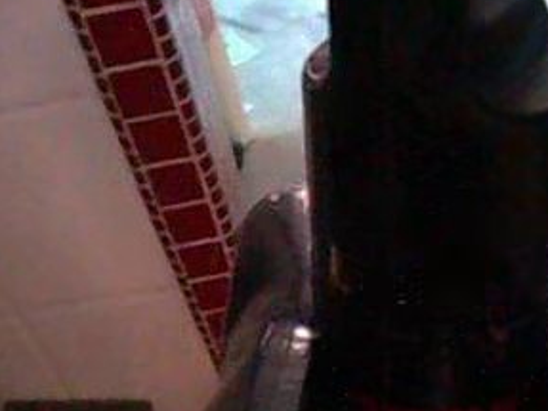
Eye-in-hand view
I'm trying to tell which is farther from the camera, pixel (508, 197) or pixel (105, 259).

pixel (105, 259)

Is pixel (165, 67) at a shallower depth than pixel (98, 272)? Write 1 for yes and 0 for no.

1

How far is pixel (491, 260) from where the picture was taken, in inches? Digits only.

2.5

